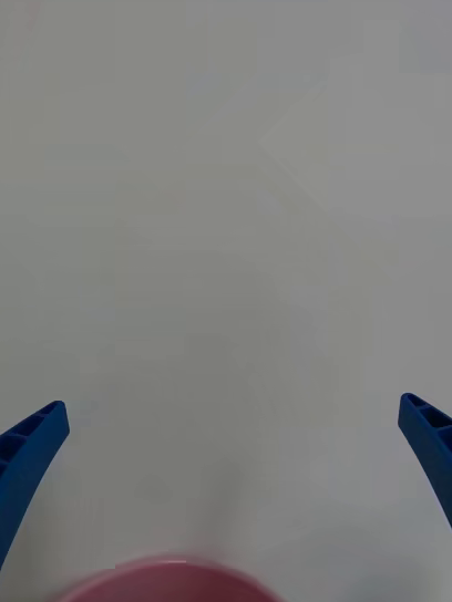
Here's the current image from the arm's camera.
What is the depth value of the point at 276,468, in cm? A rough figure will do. 29
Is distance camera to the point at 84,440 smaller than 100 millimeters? no
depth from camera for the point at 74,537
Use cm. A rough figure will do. 24
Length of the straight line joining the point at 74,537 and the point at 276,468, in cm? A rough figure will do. 13
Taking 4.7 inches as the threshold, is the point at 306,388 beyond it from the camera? yes
